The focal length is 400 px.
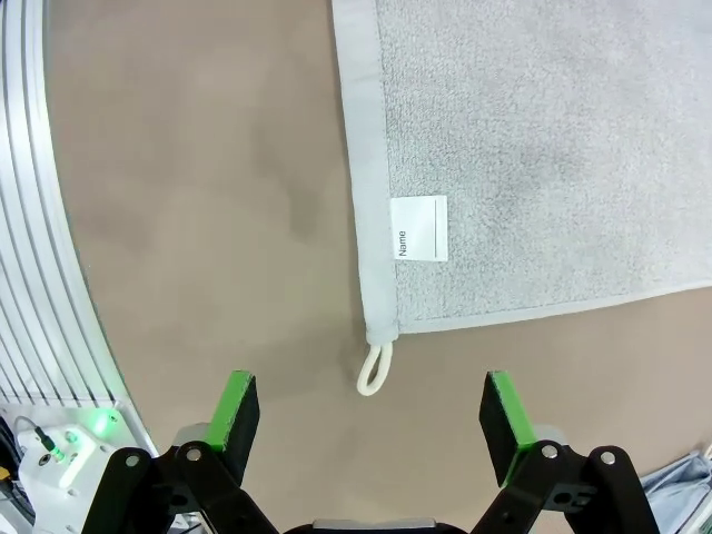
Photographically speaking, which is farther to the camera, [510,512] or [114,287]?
[114,287]

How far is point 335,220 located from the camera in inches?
7.35

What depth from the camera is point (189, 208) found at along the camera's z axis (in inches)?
7.03

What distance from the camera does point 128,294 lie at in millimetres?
193

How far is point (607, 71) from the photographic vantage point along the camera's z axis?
0.535ft

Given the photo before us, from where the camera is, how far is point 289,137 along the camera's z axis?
17.0cm

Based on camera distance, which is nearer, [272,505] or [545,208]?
[545,208]

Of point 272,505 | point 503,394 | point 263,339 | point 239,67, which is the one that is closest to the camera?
point 503,394

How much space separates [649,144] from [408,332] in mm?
177

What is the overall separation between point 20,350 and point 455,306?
48.9cm

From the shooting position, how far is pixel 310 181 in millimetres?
179

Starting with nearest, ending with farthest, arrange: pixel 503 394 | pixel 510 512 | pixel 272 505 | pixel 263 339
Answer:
pixel 510 512
pixel 503 394
pixel 263 339
pixel 272 505

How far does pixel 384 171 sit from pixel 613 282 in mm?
155

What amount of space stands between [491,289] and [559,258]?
43mm

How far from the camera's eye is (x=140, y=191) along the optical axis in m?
0.173

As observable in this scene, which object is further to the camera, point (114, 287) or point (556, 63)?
point (114, 287)

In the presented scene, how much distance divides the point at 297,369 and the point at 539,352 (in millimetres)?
143

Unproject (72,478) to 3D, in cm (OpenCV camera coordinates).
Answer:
(-32.3, 23.1, 33.2)

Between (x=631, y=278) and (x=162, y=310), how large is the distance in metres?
0.275

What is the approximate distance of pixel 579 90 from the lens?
16.7 cm

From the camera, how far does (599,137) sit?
17.7cm

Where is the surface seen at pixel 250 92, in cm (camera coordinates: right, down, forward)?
(-4.7, -8.0, 16.1)

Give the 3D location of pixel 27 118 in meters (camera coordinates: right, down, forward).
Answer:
(-0.312, -0.148, 0.266)
